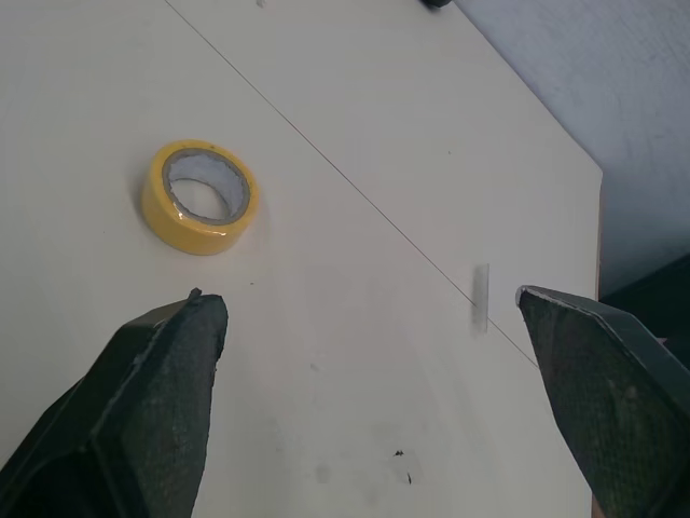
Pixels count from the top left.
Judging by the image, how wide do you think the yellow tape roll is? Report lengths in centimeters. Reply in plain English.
Maybe 4.1 centimetres.

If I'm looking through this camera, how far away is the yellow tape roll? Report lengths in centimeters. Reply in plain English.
17.4 centimetres from the camera.

